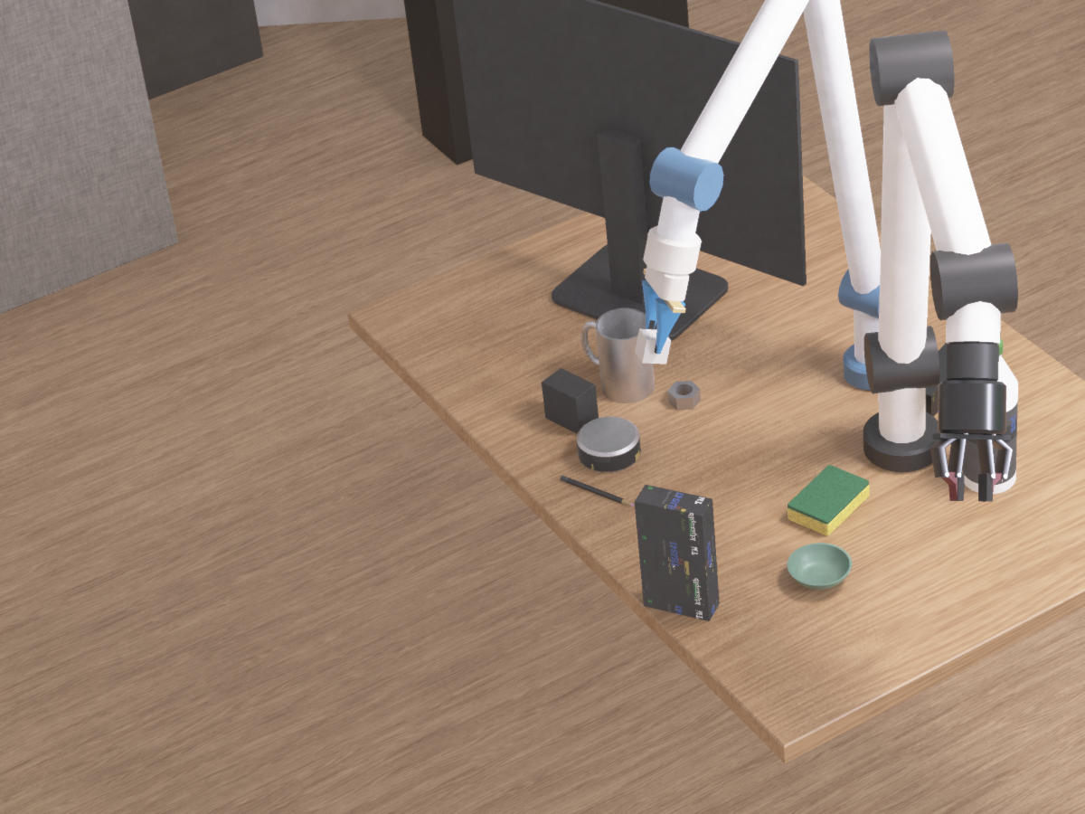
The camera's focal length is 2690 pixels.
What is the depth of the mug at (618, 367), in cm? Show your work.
Physical size ~ 12.8 cm
Edge pixels: (610, 310), (624, 402)
Size in the image = sqrt((624 - 610)**2 + (402 - 310)**2) = 93 px
Depth = focal length * physical size / size in the image = 2690 * 12.8 / 93 = 370.2 cm
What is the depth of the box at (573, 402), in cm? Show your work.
Physical size ~ 8.5 cm
Edge pixels: (542, 387), (598, 415)
Size in the image = sqrt((598 - 542)**2 + (415 - 387)**2) = 63 px
Depth = focal length * physical size / size in the image = 2690 * 8.5 / 63 = 362.9 cm
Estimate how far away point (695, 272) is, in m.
3.92
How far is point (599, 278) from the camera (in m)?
3.93
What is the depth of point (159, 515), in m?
5.01
